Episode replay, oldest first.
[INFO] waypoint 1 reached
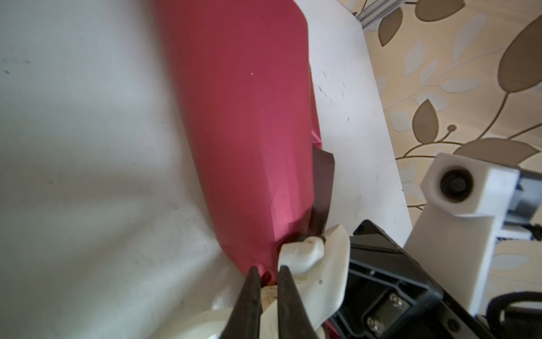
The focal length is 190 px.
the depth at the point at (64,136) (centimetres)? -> Approximately 10.0cm
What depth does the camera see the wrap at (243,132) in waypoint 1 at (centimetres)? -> Approximately 10.3cm
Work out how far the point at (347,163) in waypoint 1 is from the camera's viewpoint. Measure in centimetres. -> Approximately 32.2cm
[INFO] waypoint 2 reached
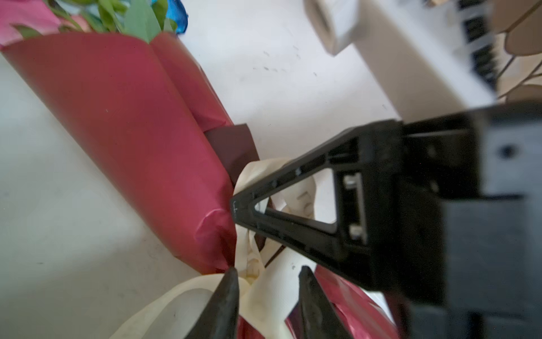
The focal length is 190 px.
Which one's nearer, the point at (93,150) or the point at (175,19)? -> The point at (93,150)
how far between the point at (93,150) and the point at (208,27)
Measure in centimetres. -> Approximately 27.9cm
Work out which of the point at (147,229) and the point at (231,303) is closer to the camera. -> The point at (231,303)
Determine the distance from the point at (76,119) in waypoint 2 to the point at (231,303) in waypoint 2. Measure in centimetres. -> Approximately 13.9cm
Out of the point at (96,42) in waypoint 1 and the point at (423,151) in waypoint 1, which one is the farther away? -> The point at (423,151) in waypoint 1
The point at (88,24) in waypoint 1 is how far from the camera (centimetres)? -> Approximately 11.3cm
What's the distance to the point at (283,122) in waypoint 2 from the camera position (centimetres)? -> Approximately 25.9cm
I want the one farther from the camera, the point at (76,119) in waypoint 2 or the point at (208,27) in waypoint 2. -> The point at (208,27) in waypoint 2
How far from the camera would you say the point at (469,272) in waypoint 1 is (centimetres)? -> Approximately 11.5cm
